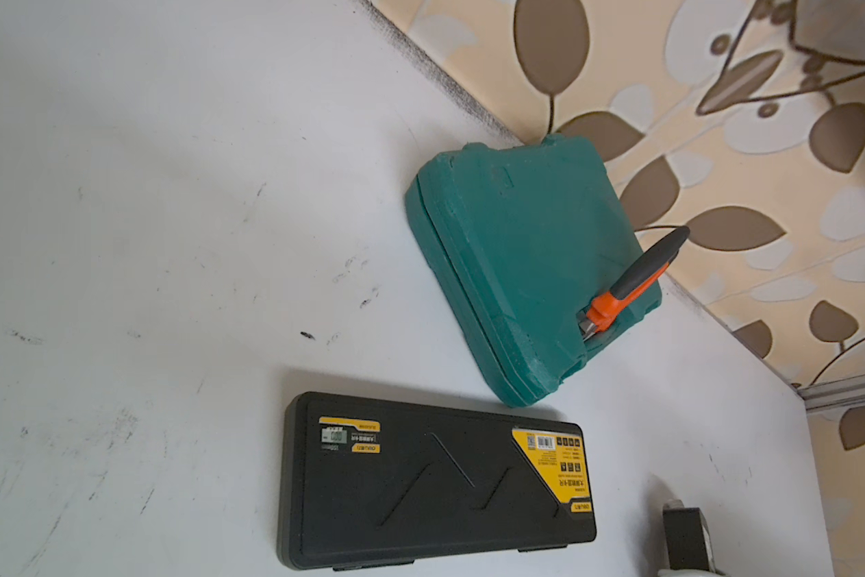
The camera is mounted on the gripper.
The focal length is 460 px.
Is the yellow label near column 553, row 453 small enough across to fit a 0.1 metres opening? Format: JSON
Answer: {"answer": true}
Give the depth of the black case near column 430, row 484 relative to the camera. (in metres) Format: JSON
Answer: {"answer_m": 0.286}
